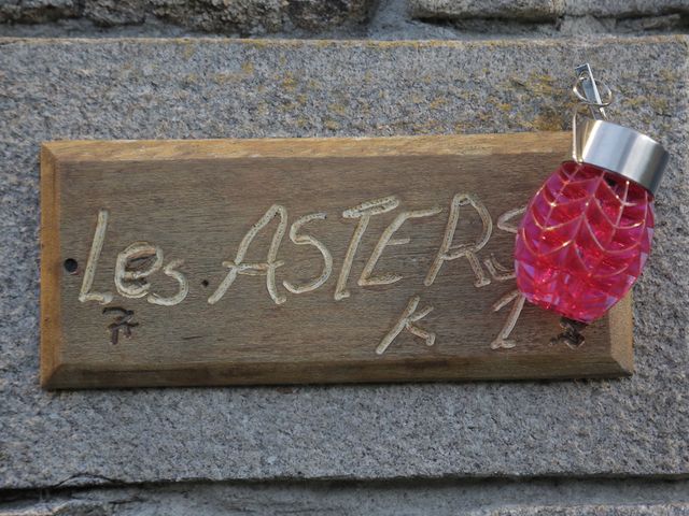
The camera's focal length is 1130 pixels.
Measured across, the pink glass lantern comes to 0.054 metres.
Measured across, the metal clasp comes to 0.018 metres.
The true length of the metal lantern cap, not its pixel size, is 0.043 metres.
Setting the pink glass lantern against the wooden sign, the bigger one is the wooden sign.
